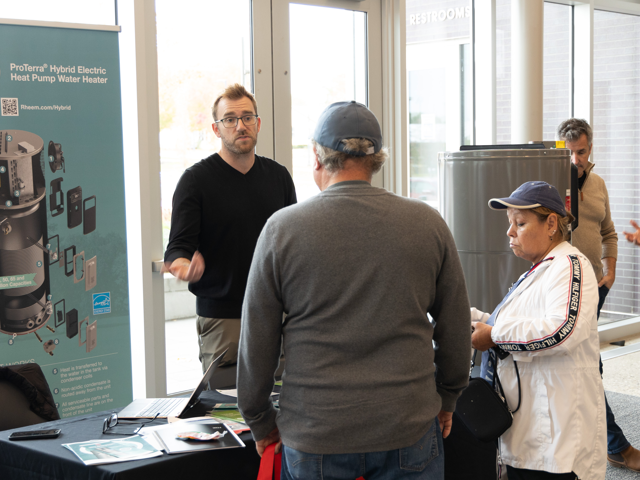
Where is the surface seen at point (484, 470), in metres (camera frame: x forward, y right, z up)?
(2.28, 0.55, -0.77)

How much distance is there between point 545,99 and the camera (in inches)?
236

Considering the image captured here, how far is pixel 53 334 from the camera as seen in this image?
317 centimetres

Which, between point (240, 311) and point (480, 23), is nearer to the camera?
point (240, 311)

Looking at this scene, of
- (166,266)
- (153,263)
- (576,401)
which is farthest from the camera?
(153,263)

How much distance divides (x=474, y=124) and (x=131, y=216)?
298 cm

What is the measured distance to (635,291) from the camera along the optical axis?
6.63m

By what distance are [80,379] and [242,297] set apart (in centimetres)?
102

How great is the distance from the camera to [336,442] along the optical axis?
1.48 metres

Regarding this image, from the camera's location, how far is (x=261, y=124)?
4120mm

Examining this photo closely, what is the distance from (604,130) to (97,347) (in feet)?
16.6

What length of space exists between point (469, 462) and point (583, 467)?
0.47 m

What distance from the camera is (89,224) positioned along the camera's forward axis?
3.26m

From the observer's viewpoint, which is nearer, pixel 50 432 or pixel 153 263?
pixel 50 432

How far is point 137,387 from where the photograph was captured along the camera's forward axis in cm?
371

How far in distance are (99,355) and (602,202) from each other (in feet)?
8.76

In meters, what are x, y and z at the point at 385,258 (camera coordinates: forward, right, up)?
(1.45, 0.14, -0.04)

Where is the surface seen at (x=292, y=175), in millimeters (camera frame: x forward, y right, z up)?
(4349, -170, 409)

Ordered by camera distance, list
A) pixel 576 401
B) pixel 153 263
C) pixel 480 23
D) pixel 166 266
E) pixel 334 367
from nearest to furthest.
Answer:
pixel 334 367, pixel 576 401, pixel 166 266, pixel 153 263, pixel 480 23

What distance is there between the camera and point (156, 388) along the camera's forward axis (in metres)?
3.74

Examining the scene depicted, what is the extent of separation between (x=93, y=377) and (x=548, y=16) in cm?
476

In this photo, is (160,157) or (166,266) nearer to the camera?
(166,266)

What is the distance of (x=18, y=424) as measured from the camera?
2.46 meters
